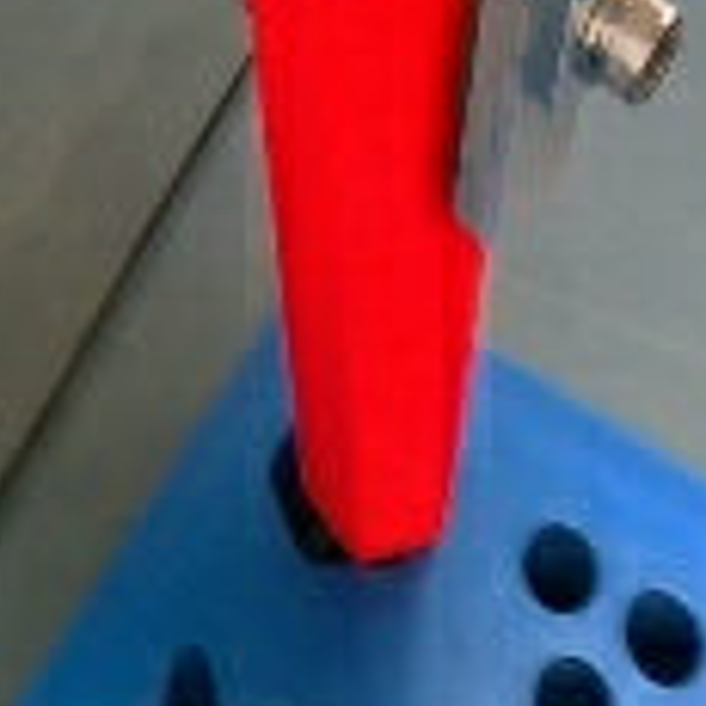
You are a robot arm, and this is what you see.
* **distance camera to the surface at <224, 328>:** 13.3 in
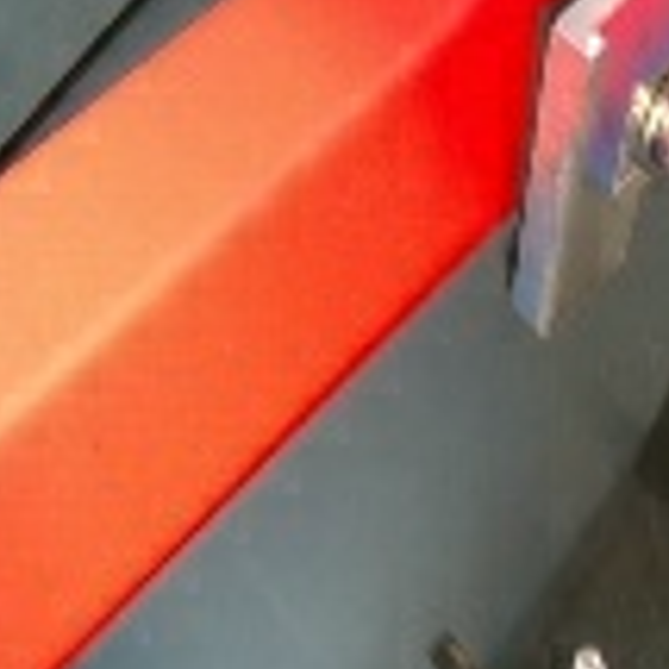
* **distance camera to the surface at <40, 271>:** 4.2 in
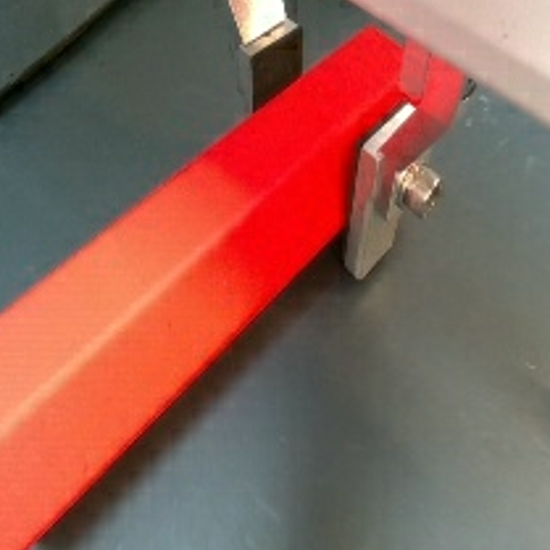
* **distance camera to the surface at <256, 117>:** 5.2 in
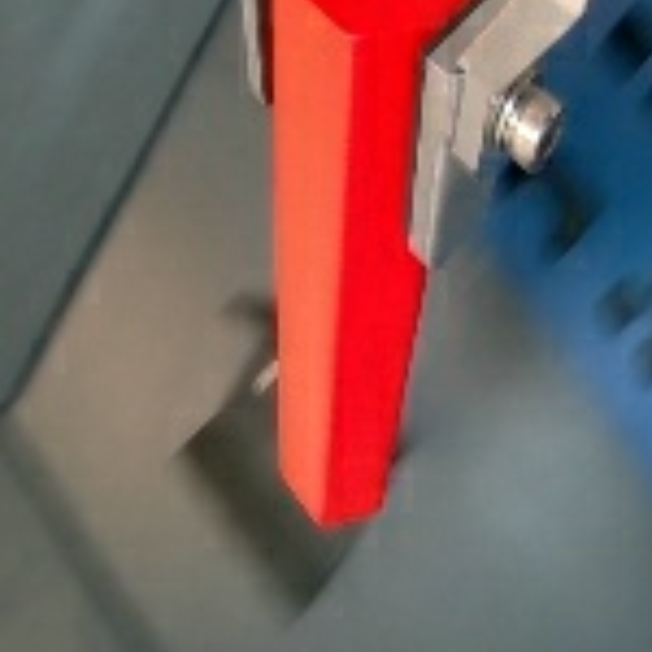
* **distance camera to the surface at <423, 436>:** 17.8 in
